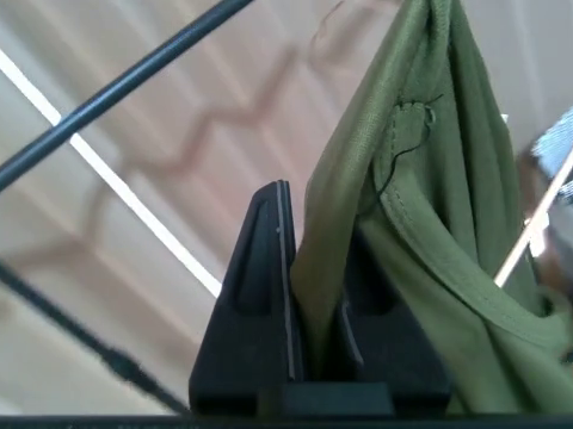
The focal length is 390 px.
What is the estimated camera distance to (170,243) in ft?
2.09

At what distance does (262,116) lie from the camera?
0.67 m

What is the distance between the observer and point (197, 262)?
26.36 inches

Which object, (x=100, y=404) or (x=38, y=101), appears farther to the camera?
(x=100, y=404)

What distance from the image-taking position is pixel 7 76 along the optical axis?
0.48m

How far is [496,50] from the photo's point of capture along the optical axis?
0.87 meters

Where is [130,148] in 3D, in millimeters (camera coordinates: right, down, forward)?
(-236, -101, 576)

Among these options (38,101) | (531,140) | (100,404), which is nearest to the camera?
(38,101)

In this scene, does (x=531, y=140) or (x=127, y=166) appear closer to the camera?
(x=127, y=166)

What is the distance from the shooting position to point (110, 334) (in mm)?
674

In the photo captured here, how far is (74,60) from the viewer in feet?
1.71

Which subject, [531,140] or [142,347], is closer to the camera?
[142,347]

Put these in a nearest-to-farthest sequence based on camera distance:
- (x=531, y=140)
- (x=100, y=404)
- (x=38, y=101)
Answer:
(x=38, y=101)
(x=100, y=404)
(x=531, y=140)

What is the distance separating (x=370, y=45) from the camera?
0.73 metres

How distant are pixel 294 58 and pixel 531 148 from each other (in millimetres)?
730

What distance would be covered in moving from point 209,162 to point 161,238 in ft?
0.50

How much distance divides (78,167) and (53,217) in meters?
0.11

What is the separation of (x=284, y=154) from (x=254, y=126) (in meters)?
0.08

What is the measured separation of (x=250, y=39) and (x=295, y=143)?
0.20 metres

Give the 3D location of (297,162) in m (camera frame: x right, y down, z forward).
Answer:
(0.020, -0.099, 0.738)

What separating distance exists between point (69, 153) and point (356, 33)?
0.52m

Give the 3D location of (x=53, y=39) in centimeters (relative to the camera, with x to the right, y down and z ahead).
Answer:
(-31.2, -23.4, 50.0)

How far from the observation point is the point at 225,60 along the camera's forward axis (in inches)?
23.91
